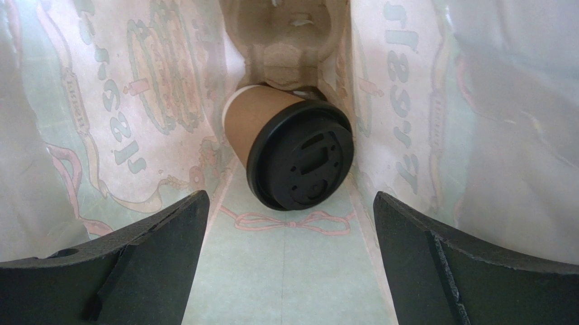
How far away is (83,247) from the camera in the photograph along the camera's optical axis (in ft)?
0.269

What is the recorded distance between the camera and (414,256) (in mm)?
103

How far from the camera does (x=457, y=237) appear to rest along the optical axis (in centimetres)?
9.0

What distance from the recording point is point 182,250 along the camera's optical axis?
11.5cm

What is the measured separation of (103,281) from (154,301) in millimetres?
30

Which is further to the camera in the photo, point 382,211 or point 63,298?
point 382,211

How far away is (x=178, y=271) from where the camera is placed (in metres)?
0.111

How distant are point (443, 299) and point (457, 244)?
0.053 ft

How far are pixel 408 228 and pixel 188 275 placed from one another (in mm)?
90

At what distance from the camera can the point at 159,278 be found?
9.6 centimetres

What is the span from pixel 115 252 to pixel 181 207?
45 millimetres

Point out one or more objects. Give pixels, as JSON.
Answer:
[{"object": "takeout coffee", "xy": [285, 152]}, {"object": "cardboard cup carrier", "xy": [289, 47]}]

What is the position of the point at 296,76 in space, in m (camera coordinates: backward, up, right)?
(-0.279, 0.084, 0.003)

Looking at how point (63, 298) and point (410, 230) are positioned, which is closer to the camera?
point (63, 298)

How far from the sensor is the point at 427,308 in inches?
3.66

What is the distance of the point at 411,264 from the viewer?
105 mm

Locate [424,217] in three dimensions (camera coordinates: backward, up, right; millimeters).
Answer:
(-111, -20, 50)
